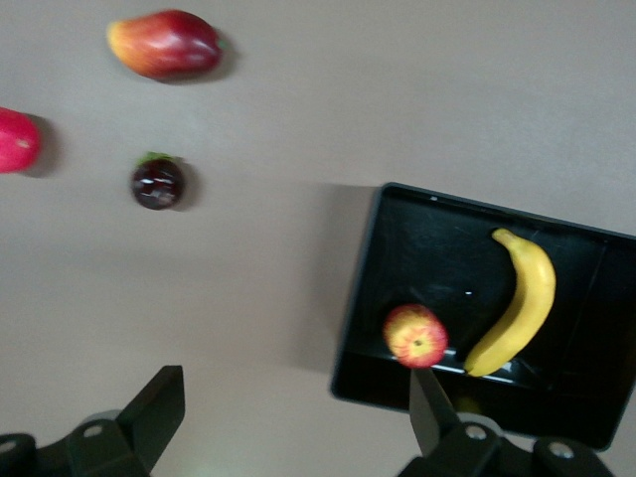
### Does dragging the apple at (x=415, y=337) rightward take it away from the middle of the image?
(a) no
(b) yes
b

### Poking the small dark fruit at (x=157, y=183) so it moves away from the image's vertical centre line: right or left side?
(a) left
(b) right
b

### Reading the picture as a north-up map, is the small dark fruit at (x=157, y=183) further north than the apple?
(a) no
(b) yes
b

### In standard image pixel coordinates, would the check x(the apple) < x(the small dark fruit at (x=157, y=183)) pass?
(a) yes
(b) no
b

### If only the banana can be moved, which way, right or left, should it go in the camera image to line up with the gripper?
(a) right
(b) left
b

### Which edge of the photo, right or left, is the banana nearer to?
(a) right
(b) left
a

